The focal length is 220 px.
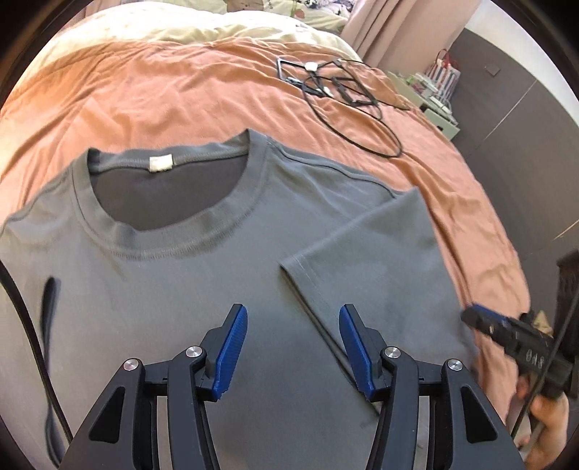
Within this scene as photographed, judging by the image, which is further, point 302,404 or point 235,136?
point 235,136

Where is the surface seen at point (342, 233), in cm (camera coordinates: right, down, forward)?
(4.4, -1.3, 18.3)

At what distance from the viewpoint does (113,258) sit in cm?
11.9

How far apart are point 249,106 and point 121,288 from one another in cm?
25.1

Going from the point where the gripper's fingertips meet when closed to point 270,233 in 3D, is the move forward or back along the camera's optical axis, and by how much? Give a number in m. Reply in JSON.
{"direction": "forward", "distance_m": 0.038}

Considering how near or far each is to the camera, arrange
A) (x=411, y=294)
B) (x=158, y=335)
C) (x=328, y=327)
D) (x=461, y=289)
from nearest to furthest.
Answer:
(x=158, y=335)
(x=328, y=327)
(x=411, y=294)
(x=461, y=289)

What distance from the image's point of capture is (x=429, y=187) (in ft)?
0.88

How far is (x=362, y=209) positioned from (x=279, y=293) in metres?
0.12

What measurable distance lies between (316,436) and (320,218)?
17.2cm

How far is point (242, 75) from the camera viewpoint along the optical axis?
10.50 inches

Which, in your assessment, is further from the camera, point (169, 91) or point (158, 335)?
point (169, 91)

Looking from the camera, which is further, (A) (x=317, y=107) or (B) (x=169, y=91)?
(A) (x=317, y=107)

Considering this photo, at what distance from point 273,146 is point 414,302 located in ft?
0.64

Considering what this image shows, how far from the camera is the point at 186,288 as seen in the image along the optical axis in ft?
0.43

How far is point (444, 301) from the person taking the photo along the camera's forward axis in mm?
181

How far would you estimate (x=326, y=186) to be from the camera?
0.679 ft

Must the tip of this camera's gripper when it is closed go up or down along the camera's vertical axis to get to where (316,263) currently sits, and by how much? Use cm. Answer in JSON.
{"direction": "up", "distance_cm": 2.4}

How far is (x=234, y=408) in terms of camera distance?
0.11 meters

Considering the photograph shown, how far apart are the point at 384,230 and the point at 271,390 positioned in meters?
0.17

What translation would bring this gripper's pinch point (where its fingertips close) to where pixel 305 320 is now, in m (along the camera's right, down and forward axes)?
(0.011, 0.014, 0.015)

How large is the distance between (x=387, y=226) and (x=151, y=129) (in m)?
0.27

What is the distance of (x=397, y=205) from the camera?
21.2 centimetres

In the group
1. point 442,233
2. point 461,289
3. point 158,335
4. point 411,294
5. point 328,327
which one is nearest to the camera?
point 158,335

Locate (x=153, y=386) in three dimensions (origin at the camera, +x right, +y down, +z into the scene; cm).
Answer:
(-5.0, 5.0, 5.8)

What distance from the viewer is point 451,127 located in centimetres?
88.1

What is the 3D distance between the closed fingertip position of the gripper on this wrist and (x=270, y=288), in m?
0.03

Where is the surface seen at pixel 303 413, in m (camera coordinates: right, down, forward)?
(0.009, 0.105, 0.114)
